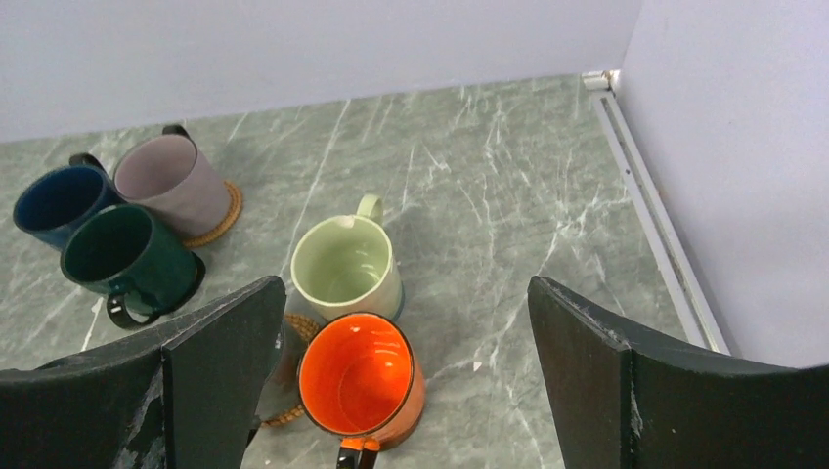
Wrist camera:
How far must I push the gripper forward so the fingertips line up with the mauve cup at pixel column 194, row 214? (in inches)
8.9 in.
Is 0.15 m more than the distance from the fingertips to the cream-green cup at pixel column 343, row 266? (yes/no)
No.
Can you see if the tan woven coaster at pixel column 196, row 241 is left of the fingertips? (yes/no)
Yes.
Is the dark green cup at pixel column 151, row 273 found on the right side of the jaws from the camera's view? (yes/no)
No.
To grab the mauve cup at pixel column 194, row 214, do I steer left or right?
Left.
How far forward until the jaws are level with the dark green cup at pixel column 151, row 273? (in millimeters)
149 mm.
